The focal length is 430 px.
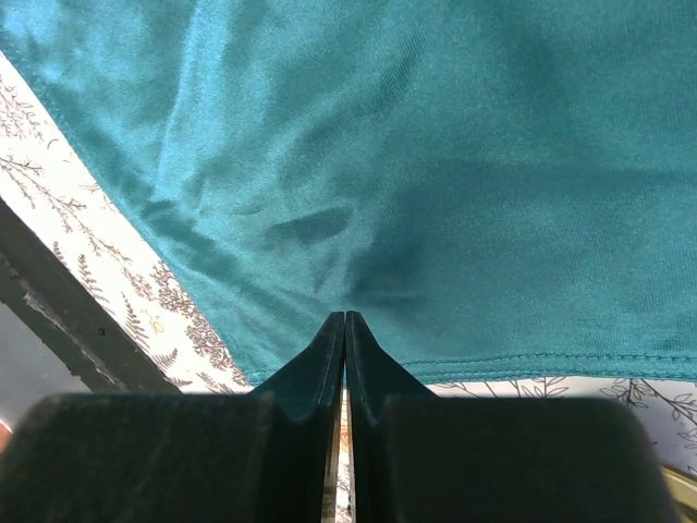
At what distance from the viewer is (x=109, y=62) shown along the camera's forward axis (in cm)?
14.5

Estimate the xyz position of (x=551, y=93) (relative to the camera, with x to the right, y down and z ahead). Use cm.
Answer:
(4.6, -3.9, 9.6)

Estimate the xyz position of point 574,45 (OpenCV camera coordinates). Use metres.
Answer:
(0.047, -0.046, 0.089)

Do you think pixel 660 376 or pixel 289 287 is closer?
pixel 660 376

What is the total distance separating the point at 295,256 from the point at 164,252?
69 mm

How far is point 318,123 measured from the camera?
12.5cm

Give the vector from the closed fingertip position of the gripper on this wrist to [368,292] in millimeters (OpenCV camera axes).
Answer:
(8, -10, 5)

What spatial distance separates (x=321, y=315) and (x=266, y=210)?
0.154ft

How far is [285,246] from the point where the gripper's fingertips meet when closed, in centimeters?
3.6

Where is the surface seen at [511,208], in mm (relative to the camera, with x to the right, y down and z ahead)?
(44, -16, 116)

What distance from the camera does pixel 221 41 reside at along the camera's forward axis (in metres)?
0.122

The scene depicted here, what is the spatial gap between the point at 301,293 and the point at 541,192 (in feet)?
0.314

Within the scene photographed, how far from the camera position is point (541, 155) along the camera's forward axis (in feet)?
0.345

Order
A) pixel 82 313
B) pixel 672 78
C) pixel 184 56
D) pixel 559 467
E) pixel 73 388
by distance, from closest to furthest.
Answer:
pixel 559 467, pixel 672 78, pixel 184 56, pixel 82 313, pixel 73 388

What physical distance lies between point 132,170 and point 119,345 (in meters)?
0.153

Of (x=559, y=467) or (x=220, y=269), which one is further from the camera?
(x=220, y=269)

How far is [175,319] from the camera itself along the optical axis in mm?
226

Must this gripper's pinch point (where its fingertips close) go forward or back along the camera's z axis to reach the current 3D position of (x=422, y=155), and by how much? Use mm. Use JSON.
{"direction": "back", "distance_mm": 32}

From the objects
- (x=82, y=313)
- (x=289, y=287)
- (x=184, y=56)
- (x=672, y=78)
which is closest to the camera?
(x=672, y=78)

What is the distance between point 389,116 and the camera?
0.377 feet

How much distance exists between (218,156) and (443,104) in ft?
0.262

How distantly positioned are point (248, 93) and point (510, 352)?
0.117m

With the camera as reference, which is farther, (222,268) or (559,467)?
(222,268)

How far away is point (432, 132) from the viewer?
0.369 feet

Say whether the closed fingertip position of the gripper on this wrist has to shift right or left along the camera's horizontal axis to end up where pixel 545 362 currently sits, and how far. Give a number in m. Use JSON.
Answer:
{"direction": "right", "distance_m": 0.065}

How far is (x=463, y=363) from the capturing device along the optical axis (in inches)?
6.04

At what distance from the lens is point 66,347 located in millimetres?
320
